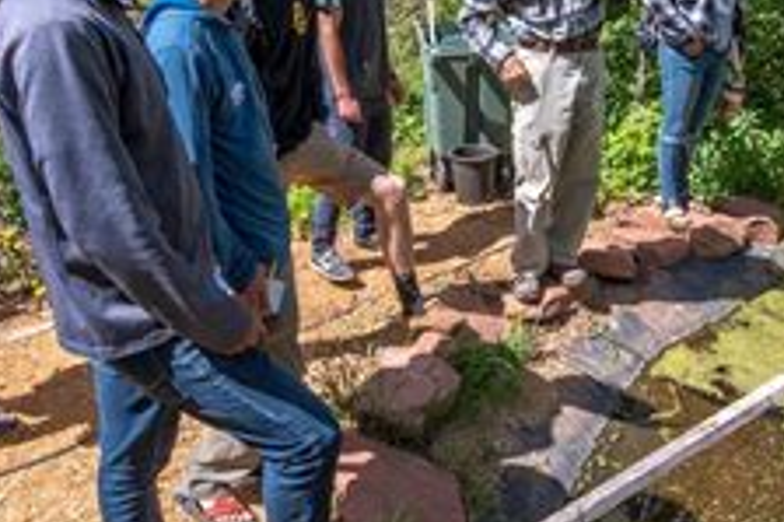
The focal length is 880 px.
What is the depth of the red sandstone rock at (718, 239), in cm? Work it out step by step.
Edges: (689, 237), (749, 237)
Physical span ≈ 28.7 cm
Span in pixels = 749 - 689 = 60 px
Depth = focal length · physical span / span in pixels = 880 · 28.7 / 60 = 420.9 cm
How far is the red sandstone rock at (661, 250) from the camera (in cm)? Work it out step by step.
Edges: (636, 250), (689, 250)
Physical span ≈ 24.2 cm
Span in pixels = 689 - 636 = 53 px
Depth = focal length · physical span / span in pixels = 880 · 24.2 / 53 = 401.8 cm
